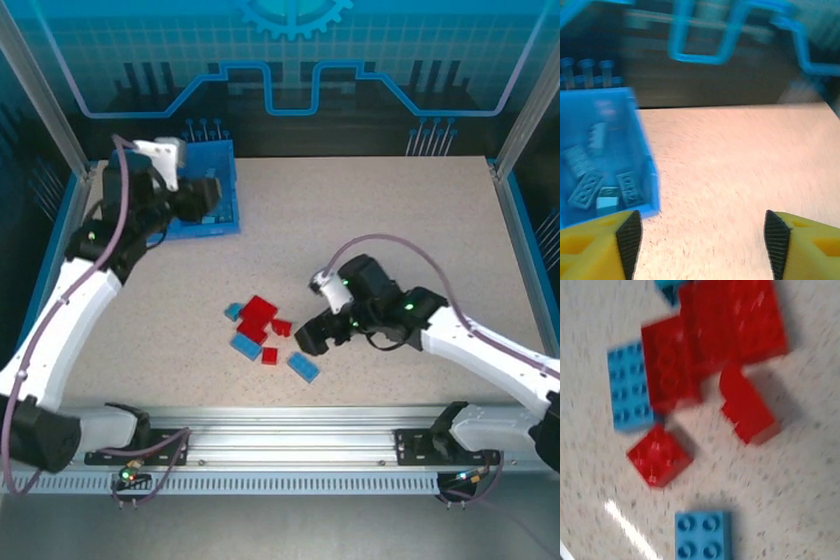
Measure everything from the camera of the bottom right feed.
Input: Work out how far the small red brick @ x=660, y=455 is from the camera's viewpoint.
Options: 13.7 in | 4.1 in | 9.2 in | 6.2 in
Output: 9.2 in
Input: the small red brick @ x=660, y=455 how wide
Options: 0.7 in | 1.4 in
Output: 1.4 in
